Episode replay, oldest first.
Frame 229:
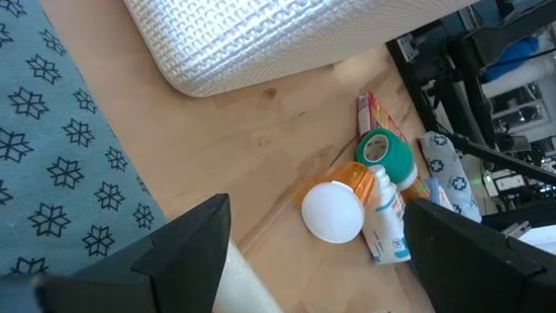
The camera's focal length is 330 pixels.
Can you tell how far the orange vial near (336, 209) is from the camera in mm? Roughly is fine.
199 millimeters
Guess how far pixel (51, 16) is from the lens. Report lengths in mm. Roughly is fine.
133 millimeters
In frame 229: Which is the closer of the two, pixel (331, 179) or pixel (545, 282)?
Pixel (545, 282)
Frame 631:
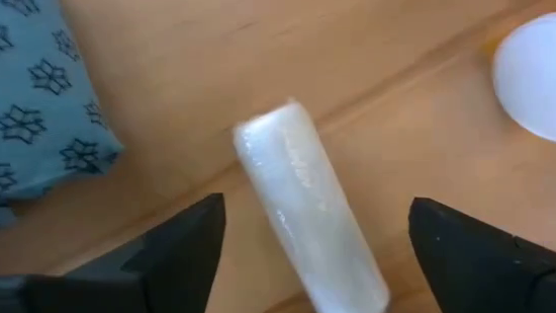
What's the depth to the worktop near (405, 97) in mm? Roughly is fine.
130 millimeters
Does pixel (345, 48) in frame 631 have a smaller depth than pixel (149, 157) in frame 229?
Yes
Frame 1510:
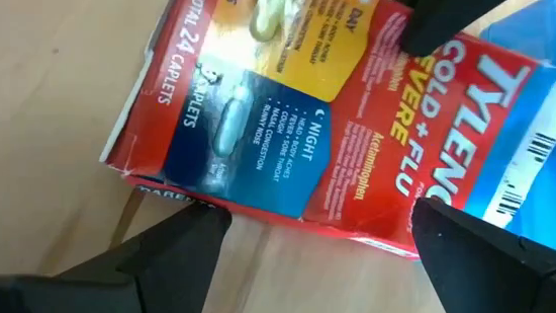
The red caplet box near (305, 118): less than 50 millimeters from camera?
No
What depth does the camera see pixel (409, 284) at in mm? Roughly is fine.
135 millimeters
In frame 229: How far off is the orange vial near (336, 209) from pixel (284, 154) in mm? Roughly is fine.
53 millimeters
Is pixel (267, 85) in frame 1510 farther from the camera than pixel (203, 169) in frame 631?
No
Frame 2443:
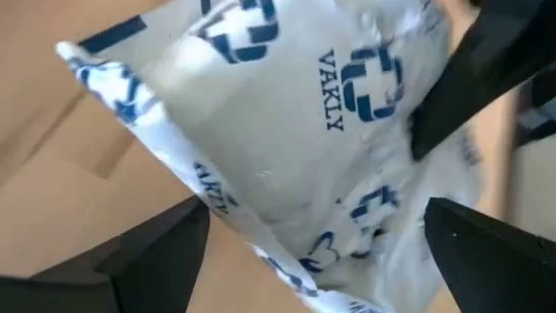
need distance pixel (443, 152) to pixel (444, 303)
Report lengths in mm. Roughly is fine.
184 millimeters
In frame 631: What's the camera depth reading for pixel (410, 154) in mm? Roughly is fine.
133 millimeters
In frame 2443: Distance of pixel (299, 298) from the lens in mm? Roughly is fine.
227 millimeters
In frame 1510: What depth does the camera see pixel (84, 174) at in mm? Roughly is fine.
102 millimeters
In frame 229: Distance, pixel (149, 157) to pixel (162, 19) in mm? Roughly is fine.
61 millimeters
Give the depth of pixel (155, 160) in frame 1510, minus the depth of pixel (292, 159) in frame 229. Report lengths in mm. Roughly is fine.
-147 millimeters
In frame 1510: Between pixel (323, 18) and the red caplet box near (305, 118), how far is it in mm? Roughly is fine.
28 millimeters
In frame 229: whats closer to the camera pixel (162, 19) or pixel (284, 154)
Pixel (162, 19)
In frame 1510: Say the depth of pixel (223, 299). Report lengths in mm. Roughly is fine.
110 millimeters
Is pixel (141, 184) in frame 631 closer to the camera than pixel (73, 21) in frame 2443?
Yes
